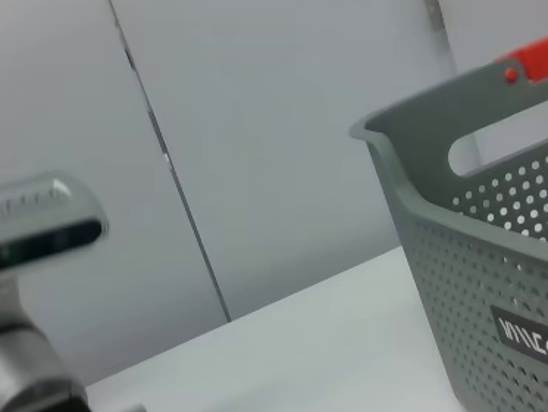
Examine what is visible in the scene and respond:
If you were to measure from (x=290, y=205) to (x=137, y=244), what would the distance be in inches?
6.53

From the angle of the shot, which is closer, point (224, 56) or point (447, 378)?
point (447, 378)

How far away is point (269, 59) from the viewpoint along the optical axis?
897mm

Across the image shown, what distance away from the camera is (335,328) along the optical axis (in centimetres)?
77.8

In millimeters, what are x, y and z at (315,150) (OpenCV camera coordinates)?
(43, -57, 931)

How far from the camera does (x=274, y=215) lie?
3.082 ft

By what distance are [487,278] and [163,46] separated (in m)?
0.51

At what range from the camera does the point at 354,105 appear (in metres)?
0.93

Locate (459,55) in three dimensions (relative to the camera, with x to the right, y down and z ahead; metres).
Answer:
(0.183, -0.149, 0.910)

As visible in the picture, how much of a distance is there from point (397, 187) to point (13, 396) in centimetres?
23.9

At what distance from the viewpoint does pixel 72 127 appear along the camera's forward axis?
87.2 centimetres

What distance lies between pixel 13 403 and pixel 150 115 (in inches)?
18.06

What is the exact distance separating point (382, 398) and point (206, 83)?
38.8 cm

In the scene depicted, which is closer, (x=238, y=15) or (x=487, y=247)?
(x=487, y=247)

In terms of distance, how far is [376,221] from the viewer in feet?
3.16

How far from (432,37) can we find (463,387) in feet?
1.52

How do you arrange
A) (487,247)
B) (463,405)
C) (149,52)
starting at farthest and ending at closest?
1. (149,52)
2. (463,405)
3. (487,247)

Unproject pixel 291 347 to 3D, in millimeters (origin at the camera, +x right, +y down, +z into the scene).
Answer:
(15, 123, 771)

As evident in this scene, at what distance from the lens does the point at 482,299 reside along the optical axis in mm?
465

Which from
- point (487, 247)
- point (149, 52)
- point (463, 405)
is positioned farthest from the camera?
point (149, 52)

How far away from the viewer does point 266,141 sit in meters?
0.92

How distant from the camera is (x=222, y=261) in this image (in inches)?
36.99
